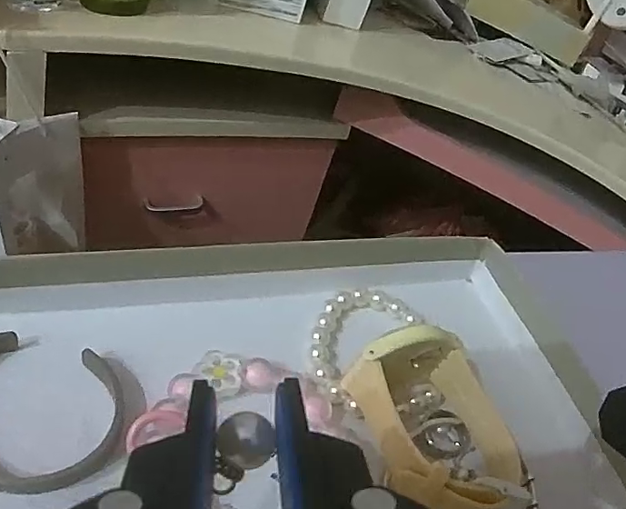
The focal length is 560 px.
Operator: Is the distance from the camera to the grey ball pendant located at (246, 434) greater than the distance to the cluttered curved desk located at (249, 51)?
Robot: no
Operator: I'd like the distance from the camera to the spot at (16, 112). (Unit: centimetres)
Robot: 43.9 centimetres
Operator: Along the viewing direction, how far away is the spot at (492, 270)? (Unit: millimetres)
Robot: 295 millimetres
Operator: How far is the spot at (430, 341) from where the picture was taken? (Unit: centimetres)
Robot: 21.1 centimetres
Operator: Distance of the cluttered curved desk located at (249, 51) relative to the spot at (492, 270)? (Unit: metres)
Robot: 0.326 metres
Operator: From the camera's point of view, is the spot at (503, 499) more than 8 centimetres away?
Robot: yes
